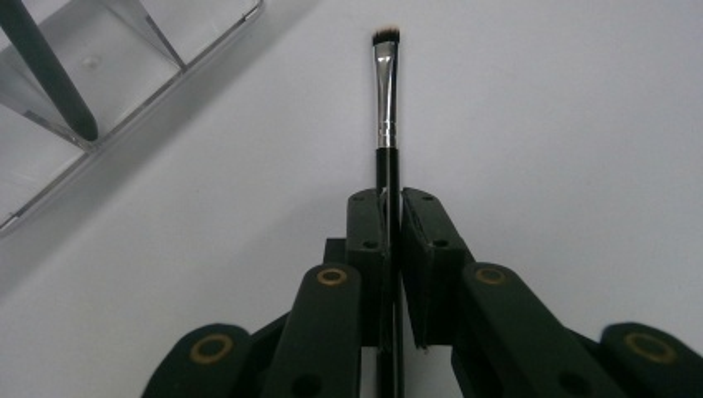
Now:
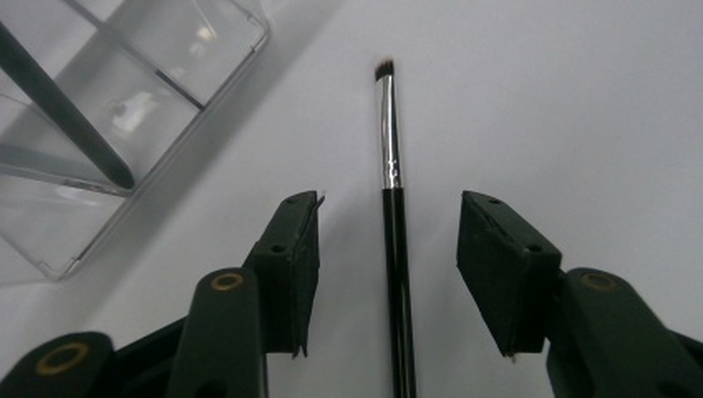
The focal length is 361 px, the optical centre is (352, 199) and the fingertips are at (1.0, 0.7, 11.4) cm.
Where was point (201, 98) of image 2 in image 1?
[185, 57]
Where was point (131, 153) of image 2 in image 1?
[101, 106]
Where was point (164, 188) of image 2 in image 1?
[131, 145]
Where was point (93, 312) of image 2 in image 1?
[25, 277]
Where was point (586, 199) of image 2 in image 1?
[585, 182]
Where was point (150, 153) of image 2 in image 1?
[120, 108]
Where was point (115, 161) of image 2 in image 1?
[82, 112]
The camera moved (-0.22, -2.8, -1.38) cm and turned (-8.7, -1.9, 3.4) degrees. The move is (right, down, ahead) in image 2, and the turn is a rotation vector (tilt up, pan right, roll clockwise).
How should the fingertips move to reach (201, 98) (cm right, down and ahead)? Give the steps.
In image 1: (185, 57)
Lens distortion: small
Corrected for the turn = (185, 57) rotated by (8.7, 1.9, -3.4) degrees = (178, 3)
Parallax in y = 3 - 98 = -95 px
Pixels from centre = 3 - 199 = -196 px
Depth = (focal length * move down - pixels from centre * move ahead) / parallax = (361 * (-2.8) - (-196) * (-1.38)) / (-95) = (-1010.8 - 270.48) / (-95) = -1281.28 / (-95) = 13.5 cm
Right of the camera = (x - centre x) * depth / focal length = (201 - 352) * 13.5 / 361 = -5.6 cm
Down from the camera = (y - centre y) * depth / focal length = (98 - 199) * 13.5 / 361 = -3.8 cm
Offset = (right, down, depth) - fingertips = (-5.6, -3.8, 13.5) - (1.0, 0.7, 11.4) = (-6.6, -4.5, 2.1) cm
Between the fingers? no
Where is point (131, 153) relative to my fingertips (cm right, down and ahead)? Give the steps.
In image 1: (101, 106)
Lens distortion: small
Corrected for the turn = (101, 106) rotated by (8.7, 1.9, -3.4) degrees = (100, 63)
Parallax in y = 63 - 153 = -90 px
Pixels from centre = 63 - 199 = -136 px
Depth = (focal length * move down - pixels from centre * move ahead) / parallax = (361 * (-2.8) - (-136) * (-1.38)) / (-90) = (-1010.8 - 187.68) / (-90) = -1198.48 / (-90) = 13.3 cm
Right of the camera = (x - centre x) * depth / focal length = (131 - 352) * 13.3 / 361 = -8.1 cm
Down from the camera = (y - centre y) * depth / focal length = (153 - 199) * 13.3 / 361 = -1.7 cm
Offset = (right, down, depth) - fingertips = (-8.1, -1.7, 13.3) - (1.0, 0.7, 11.4) = (-9.1, -2.4, 1.9) cm
Between the fingers? no
